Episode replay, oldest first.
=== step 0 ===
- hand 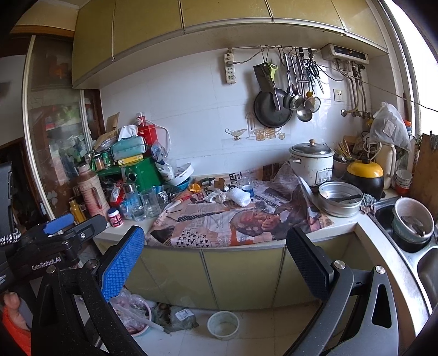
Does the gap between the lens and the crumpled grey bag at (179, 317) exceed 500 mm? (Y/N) Y
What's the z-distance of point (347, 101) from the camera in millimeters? About 719 mm
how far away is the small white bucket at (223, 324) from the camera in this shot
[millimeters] About 726 mm
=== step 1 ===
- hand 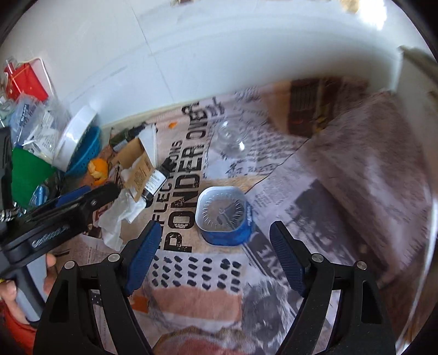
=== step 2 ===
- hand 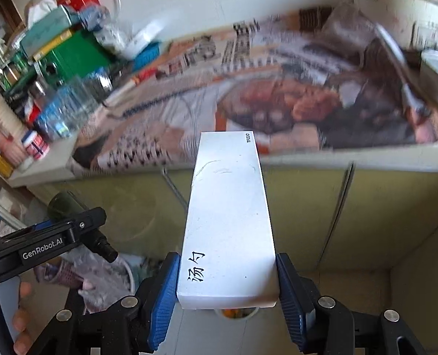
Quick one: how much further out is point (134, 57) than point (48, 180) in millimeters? About 92 mm
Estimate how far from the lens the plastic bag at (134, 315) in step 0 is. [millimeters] About 704 mm
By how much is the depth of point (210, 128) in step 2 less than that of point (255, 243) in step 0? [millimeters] 208 mm
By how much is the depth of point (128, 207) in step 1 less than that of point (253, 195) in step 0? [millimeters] 568 mm
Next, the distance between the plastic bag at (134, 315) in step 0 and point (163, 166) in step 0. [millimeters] About 949 mm
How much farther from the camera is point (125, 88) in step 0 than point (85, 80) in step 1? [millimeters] 619 mm
